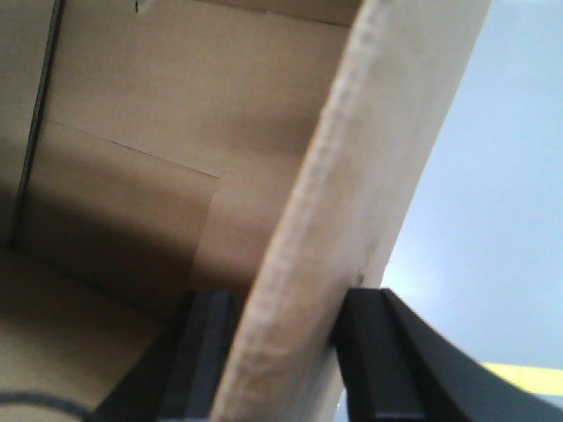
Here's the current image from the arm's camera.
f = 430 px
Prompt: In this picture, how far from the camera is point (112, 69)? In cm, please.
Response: about 37.1 cm

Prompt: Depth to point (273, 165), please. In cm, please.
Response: about 31.7 cm

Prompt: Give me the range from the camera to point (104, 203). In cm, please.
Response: about 37.5 cm

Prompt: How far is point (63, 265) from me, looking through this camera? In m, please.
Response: about 0.393 m

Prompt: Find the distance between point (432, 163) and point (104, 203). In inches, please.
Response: about 11.7 in

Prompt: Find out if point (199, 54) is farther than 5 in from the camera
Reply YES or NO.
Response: YES

